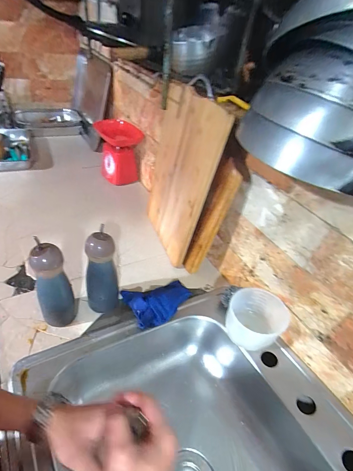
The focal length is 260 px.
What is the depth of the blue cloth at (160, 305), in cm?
63.4
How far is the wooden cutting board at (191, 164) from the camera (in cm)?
72.6
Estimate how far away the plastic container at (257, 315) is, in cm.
59.7
